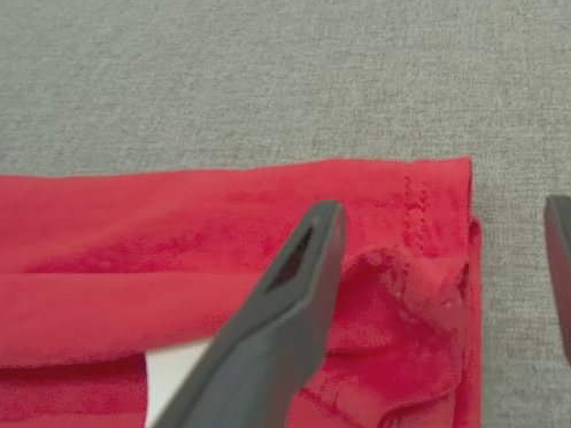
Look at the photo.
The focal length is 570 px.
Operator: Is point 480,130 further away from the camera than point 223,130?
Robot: No
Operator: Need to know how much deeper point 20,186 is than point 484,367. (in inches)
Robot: About 3.1 in
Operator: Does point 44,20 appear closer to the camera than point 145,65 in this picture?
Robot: No
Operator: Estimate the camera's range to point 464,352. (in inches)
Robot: About 5.3 in
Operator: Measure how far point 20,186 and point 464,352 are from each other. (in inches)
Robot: About 6.3 in
